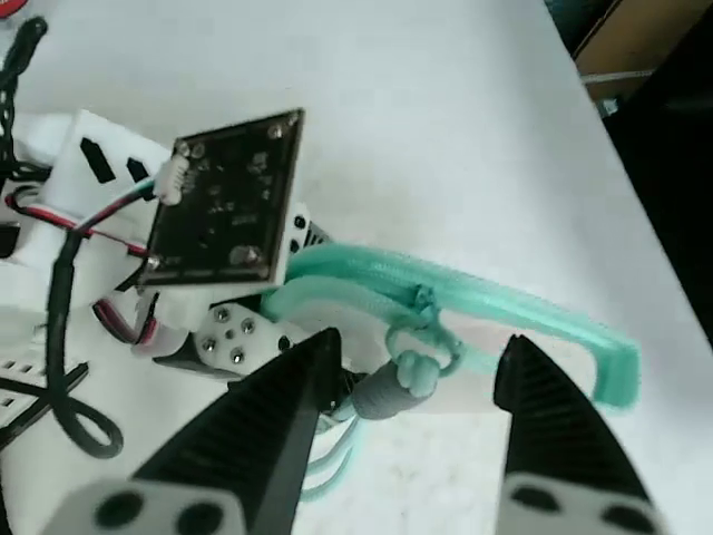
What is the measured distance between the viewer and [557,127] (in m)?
0.54

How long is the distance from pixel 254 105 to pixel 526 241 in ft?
0.92

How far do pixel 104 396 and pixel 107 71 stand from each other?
0.818 ft

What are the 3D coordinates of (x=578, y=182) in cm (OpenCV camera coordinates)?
(22.1, -9.0, 52.8)

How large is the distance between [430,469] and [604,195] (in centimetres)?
33.8

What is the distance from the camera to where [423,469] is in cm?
40.3

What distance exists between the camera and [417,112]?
485 millimetres

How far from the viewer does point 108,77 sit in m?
0.39

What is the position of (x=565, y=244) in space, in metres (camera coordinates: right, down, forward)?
(0.196, -0.023, 0.499)

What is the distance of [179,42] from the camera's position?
42.5 centimetres

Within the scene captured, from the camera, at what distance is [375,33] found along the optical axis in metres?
0.50

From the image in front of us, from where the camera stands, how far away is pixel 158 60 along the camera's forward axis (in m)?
0.41

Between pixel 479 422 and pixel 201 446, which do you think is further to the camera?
pixel 479 422

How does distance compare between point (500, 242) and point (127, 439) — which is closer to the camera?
point (127, 439)

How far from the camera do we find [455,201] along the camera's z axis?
0.47 m

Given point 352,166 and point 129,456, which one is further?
point 352,166

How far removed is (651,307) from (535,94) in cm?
25.3

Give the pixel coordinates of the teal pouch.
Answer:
(479, 294)
